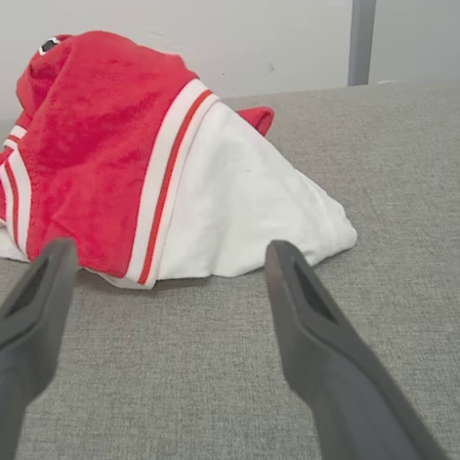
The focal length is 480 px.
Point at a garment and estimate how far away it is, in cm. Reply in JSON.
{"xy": [137, 171], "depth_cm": 24.3}
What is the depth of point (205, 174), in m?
0.241
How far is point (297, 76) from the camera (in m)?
0.651
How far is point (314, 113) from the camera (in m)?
0.397
